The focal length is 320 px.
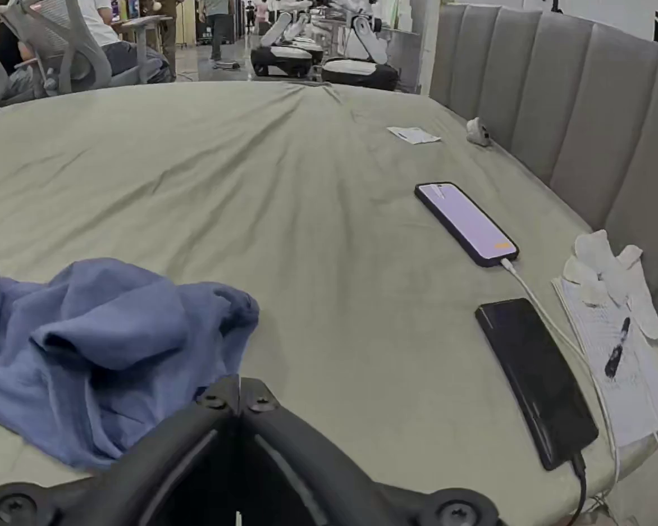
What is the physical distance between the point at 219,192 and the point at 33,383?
30.1 cm

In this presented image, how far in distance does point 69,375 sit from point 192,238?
20.5 centimetres

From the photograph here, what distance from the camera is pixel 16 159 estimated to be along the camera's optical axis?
0.382 m

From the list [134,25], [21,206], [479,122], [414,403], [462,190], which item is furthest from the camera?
[134,25]

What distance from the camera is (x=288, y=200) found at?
1.267ft

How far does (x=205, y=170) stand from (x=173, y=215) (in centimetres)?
11.6

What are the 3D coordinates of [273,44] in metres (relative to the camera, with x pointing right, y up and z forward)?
(-0.522, 2.560, 3.148)

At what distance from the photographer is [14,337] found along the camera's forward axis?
0.139 meters

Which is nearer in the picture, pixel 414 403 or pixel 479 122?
pixel 414 403

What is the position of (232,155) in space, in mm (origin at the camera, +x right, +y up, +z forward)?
(-145, 166, 456)

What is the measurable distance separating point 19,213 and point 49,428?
0.329 m

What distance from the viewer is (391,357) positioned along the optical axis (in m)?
0.246

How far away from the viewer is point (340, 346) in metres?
0.246

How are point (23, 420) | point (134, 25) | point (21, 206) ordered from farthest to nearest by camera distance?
point (134, 25)
point (21, 206)
point (23, 420)

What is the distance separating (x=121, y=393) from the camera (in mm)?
136

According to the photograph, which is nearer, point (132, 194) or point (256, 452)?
point (256, 452)

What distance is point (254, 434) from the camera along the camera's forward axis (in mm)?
76

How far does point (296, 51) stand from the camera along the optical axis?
3.140m

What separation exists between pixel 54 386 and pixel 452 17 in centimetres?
118.8

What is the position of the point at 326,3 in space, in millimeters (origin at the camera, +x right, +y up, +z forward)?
(134, 2373, 2337)

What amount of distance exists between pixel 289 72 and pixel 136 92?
296.3cm

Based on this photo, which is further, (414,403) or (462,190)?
(462,190)

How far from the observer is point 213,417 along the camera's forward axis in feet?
0.253
